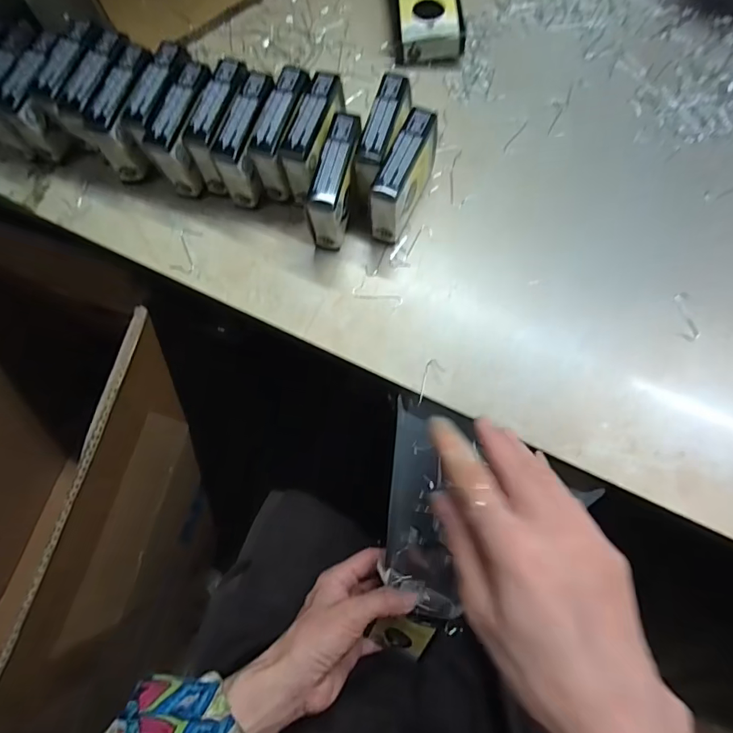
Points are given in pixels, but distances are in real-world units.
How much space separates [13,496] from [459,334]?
686mm

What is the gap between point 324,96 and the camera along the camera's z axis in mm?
302

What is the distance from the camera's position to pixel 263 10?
1.302ft

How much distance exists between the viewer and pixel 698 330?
312mm

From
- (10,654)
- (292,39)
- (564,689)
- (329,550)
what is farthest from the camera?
(329,550)

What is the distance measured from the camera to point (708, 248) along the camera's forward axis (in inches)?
13.04

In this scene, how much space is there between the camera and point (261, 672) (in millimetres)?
303

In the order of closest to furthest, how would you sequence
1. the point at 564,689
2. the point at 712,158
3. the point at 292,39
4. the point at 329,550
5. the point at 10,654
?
the point at 564,689 < the point at 10,654 < the point at 712,158 < the point at 292,39 < the point at 329,550

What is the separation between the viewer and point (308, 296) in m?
0.326

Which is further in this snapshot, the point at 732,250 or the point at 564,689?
the point at 732,250

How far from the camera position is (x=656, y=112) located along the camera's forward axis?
0.360 m

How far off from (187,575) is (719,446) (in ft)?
2.047

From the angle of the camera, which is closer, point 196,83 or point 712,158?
point 196,83

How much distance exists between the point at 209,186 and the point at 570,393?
0.302 meters

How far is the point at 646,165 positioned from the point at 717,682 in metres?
0.755

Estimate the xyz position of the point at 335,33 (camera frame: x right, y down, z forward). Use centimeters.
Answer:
(-2.7, -29.0, 38.7)

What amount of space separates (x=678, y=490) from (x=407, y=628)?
231 mm

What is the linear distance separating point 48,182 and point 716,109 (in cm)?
54.0

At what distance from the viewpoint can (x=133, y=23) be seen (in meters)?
0.367

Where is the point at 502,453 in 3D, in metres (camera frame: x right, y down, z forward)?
(0.079, 0.050, 0.259)

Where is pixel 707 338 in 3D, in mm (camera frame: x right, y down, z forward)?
(239, -19, 311)

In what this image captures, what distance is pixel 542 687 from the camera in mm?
185

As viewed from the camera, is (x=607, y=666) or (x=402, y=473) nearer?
(x=607, y=666)
